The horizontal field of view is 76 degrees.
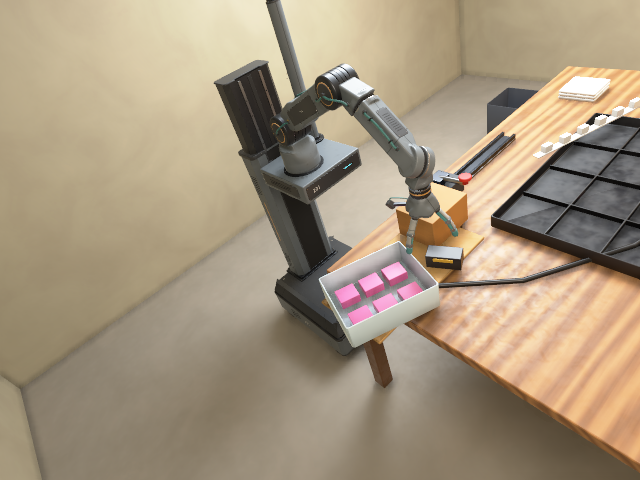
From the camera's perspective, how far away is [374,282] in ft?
4.047

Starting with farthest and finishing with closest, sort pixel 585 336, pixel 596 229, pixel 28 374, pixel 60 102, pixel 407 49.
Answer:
pixel 407 49, pixel 28 374, pixel 60 102, pixel 596 229, pixel 585 336

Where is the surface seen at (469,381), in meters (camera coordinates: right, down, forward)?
(0.638, 0.604, 1.748)

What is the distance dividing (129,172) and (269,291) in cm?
106.8

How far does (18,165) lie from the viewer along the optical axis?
2018 millimetres

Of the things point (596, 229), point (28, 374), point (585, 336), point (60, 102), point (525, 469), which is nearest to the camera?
point (585, 336)

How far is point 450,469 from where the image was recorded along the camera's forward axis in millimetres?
1519

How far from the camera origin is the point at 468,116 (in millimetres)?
3430

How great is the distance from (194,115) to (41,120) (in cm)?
79.3

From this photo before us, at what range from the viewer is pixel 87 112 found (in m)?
2.128

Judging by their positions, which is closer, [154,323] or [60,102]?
[60,102]

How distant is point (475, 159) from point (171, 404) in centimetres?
183.2

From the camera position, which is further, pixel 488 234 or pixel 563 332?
pixel 488 234

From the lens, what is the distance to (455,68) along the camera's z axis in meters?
3.997

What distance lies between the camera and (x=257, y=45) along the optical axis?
2598 millimetres

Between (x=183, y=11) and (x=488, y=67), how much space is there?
2843 millimetres

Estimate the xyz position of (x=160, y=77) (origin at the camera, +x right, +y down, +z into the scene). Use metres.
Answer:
(-0.894, -0.911, 2.295)

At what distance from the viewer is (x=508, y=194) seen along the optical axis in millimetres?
1454

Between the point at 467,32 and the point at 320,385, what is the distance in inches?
137.12

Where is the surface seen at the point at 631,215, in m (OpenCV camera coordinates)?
(0.928, -0.073, 1.220)

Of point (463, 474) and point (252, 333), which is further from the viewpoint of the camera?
point (252, 333)

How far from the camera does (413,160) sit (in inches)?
40.51

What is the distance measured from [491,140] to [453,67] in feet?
8.604
